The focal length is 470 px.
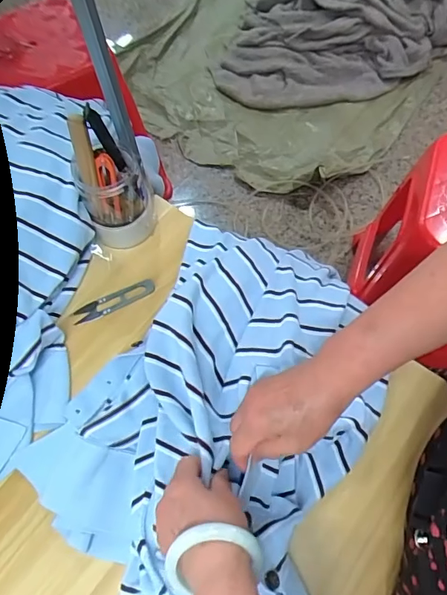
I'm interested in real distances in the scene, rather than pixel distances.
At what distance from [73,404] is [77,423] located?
0.02 metres

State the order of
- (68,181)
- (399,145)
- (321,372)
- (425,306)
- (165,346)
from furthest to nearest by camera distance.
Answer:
(399,145) → (68,181) → (165,346) → (321,372) → (425,306)

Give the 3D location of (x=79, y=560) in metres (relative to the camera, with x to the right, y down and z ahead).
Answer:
(-0.140, 0.257, 0.455)

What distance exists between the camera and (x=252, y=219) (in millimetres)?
1474

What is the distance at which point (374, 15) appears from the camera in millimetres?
1668

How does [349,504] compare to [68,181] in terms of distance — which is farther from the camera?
[68,181]

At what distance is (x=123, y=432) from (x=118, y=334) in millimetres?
123

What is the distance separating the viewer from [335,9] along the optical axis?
5.468 feet

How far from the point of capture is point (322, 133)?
157.6 cm

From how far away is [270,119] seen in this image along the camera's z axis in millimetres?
1635

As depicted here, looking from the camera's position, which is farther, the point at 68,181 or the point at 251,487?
the point at 68,181

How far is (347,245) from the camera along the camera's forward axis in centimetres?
142.1

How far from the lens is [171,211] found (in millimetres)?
615

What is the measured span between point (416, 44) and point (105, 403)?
1.81 m

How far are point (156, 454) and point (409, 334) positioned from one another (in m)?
0.27

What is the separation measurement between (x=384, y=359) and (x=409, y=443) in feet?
0.65

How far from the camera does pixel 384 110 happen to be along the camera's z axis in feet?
5.39

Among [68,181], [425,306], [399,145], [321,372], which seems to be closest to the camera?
[425,306]

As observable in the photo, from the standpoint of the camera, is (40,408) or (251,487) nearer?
(251,487)

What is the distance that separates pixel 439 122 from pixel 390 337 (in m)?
1.56

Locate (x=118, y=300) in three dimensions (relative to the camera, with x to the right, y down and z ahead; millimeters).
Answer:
(-127, 4, 562)

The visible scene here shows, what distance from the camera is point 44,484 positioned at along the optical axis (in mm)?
463

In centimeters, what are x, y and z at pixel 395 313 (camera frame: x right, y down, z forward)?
(12.6, 1.2, 34.1)
